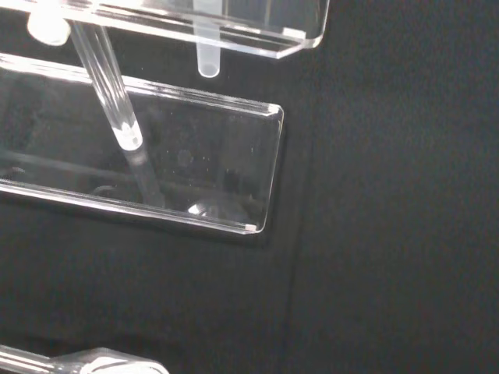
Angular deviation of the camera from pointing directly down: 21 degrees
